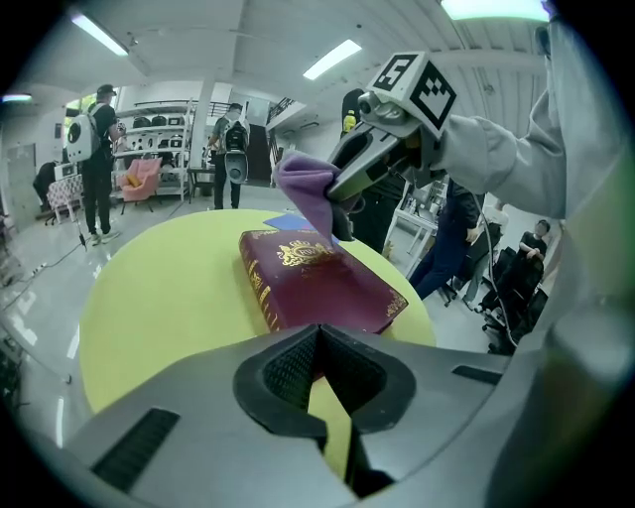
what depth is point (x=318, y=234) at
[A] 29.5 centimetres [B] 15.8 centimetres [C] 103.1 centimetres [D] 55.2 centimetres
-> A
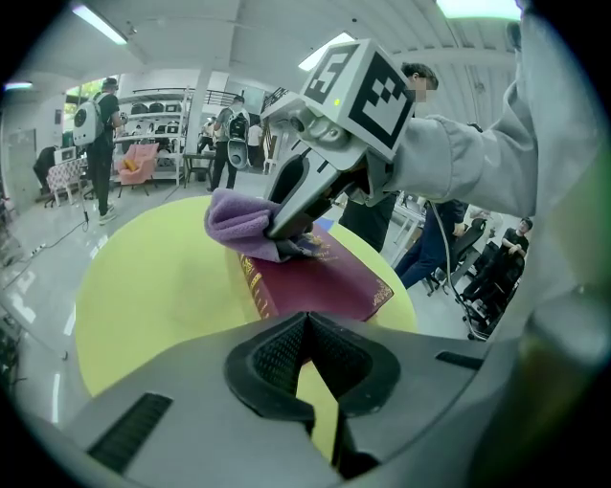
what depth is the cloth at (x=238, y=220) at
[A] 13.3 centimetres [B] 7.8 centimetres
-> A
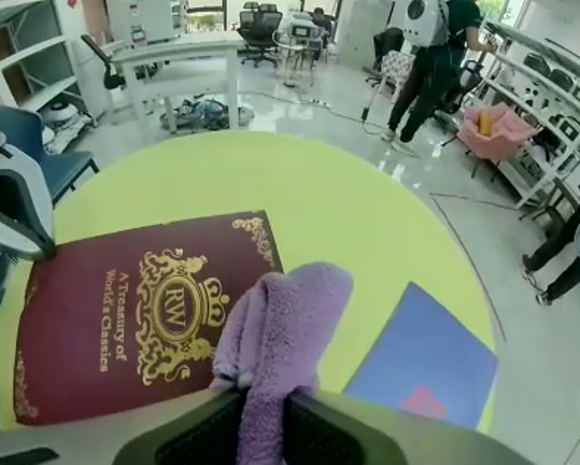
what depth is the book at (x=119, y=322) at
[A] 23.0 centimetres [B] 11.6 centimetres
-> B
